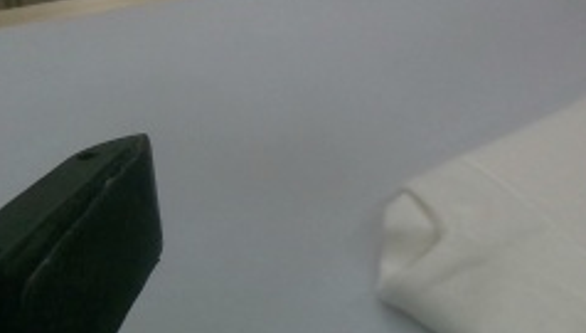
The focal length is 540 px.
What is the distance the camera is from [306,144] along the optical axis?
0.272 meters

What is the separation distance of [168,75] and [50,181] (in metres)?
0.261

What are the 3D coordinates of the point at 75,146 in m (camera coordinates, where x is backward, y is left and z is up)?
(-0.277, 0.107, 0.010)

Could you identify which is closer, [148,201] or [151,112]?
[148,201]

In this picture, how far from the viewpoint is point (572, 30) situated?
0.377m

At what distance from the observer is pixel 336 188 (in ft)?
0.808

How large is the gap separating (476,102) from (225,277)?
0.179 m

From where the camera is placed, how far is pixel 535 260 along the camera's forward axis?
0.200 m

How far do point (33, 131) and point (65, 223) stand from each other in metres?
0.242

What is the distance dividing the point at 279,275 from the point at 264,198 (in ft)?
0.144

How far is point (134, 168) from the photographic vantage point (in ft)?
0.282

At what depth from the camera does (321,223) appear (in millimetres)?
229

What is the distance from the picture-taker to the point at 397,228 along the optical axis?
0.684 ft

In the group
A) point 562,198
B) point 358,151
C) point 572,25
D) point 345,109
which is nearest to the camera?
point 562,198

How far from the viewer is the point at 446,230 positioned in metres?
0.208

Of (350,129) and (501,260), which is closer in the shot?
(501,260)

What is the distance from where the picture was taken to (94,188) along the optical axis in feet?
0.257

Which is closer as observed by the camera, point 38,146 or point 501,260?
point 501,260

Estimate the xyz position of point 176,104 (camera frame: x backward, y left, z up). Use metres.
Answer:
(-0.304, 0.064, 0.035)

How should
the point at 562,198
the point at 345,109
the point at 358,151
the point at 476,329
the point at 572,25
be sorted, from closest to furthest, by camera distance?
the point at 476,329
the point at 562,198
the point at 358,151
the point at 345,109
the point at 572,25

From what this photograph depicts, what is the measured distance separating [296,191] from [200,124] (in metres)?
0.075

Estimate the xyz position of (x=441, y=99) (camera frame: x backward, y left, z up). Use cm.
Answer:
(-30.3, -8.7, 3.9)

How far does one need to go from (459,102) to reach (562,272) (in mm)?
130
